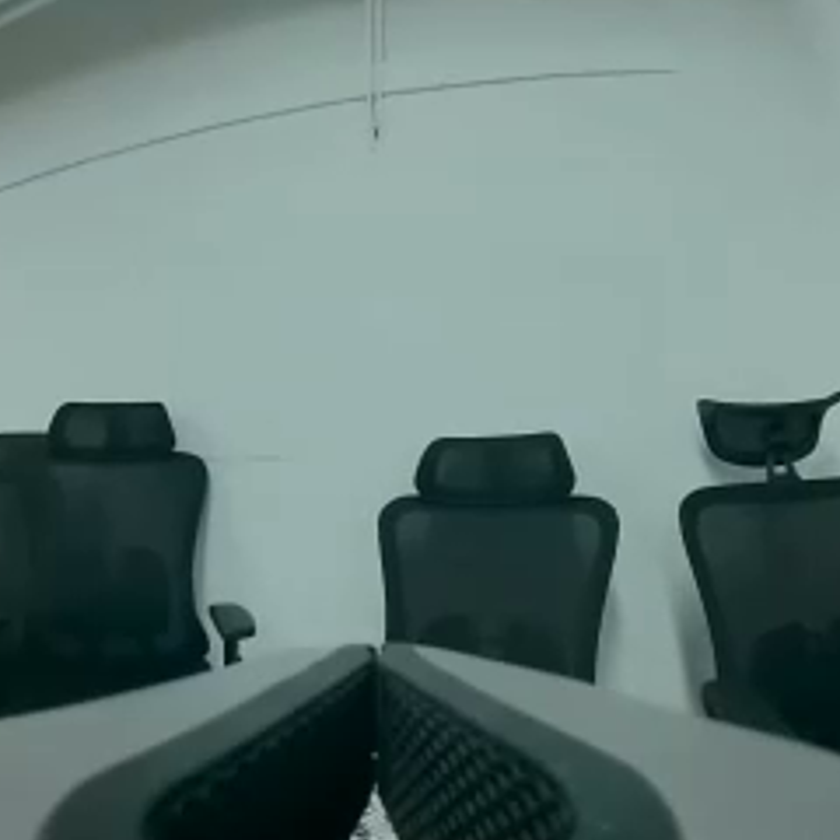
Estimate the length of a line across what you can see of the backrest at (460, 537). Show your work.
True size ≈ 50.6 cm
Edges: (379, 523), (610, 564)
Apparent size = sqrt((610 - 379)^2 + (564 - 523)^2) = 235 px
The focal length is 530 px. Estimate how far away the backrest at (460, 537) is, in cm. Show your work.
Distance = focal length * true size / apparent size = 530 * 50.6 / 235 = 114.1 cm
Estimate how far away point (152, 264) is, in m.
1.540
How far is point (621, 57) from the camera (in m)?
1.306
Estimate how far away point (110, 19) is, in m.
1.754
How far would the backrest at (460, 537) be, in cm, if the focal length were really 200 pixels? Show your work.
Distance = focal length * true size / apparent size = 200 * 50.6 / 235 = 43.1 cm
